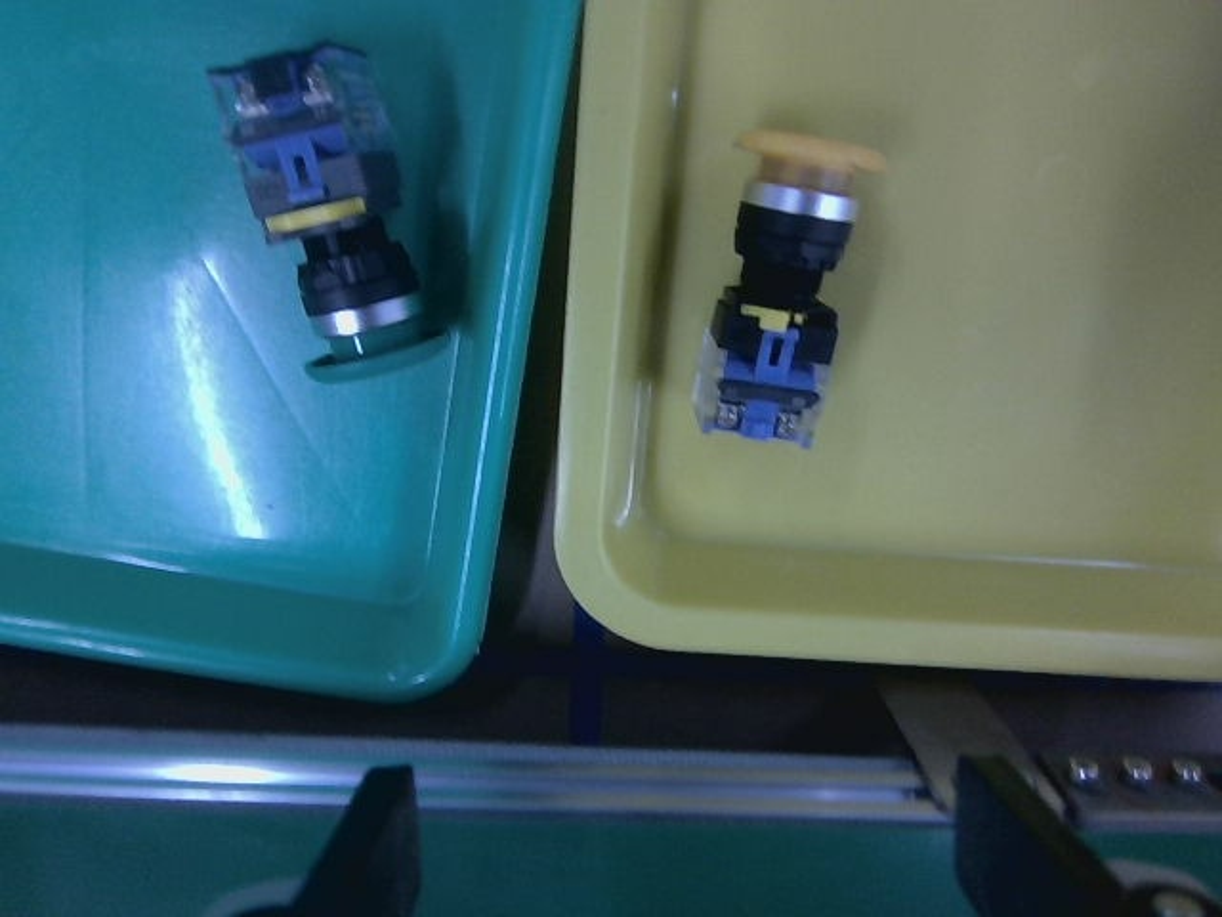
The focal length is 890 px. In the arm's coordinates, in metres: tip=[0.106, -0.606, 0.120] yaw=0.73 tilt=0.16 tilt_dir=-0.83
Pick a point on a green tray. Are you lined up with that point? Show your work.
Green tray: pixel (222, 514)
Where the gripper would land: (654, 562)
Gap right in the image ≈ -0.132 m
Gap up in the image ≈ 0.013 m
Image right, in the arm's axes = (cos(yaw), sin(yaw)) = (cos(0.73), sin(0.73)) = (0.745, 0.667)
Image up, in the arm's axes = (-sin(yaw), cos(yaw)) = (-0.667, 0.745)
Move = gap right × image right + gap up × image up = -0.132 × (0.745, 0.667) + 0.013 × (-0.667, 0.745) = (-0.107, -0.078) m
Target = tip + move = (0.106, -0.606) + (-0.107, -0.078) = (-0.001, -0.684) m
Distance to move = √((-0.107)² + (-0.078)²) = 0.132 m
Lined up (within 0.02 m)? 0.132 ≥ 0.02, so no
